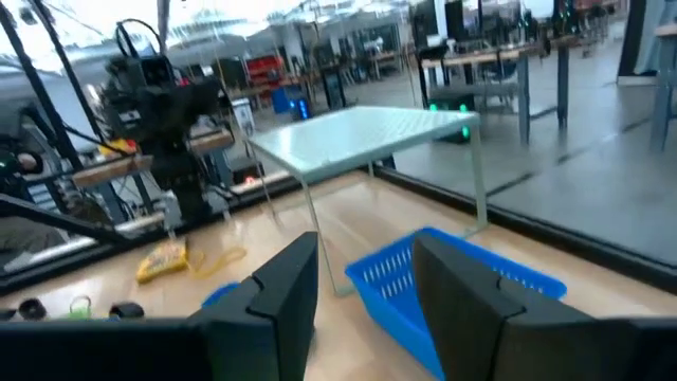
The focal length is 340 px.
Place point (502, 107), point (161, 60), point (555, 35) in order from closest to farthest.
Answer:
point (161, 60)
point (555, 35)
point (502, 107)

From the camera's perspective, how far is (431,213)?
532 millimetres

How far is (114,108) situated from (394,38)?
14.178 feet

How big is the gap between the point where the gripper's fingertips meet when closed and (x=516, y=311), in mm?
53

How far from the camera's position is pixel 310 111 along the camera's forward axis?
4.400 metres

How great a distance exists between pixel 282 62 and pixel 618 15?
14.145 feet

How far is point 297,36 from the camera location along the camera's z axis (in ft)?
13.665

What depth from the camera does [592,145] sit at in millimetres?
2777

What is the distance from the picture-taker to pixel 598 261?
34.7 centimetres

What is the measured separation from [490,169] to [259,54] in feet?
9.862

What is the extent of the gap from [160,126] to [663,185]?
2686mm

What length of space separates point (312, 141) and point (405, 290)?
0.229 m

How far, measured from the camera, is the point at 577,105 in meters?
3.808

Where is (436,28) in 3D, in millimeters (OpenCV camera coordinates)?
(1116, -1808, 3846)

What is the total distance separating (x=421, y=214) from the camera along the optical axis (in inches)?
21.07

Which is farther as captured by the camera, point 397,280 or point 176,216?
point 176,216

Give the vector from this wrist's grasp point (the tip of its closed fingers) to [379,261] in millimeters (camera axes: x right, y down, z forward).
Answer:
(33, 56, 243)

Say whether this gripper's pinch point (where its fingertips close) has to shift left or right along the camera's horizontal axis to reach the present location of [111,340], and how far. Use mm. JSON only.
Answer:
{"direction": "left", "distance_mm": 33}

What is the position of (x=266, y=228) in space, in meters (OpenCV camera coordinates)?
(-0.126, 0.069, 0.613)

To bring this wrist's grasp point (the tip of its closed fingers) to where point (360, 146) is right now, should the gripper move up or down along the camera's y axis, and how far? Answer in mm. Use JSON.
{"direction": "up", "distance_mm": 66}

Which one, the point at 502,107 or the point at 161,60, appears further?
the point at 502,107

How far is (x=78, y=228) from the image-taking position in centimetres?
60.6

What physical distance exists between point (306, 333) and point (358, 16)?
4.574 metres

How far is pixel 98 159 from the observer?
6.642ft

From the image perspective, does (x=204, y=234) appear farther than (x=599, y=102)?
No

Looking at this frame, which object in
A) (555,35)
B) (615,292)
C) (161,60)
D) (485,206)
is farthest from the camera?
(555,35)

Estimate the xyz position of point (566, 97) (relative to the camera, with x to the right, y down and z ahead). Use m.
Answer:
(2.250, -0.893, 3.344)
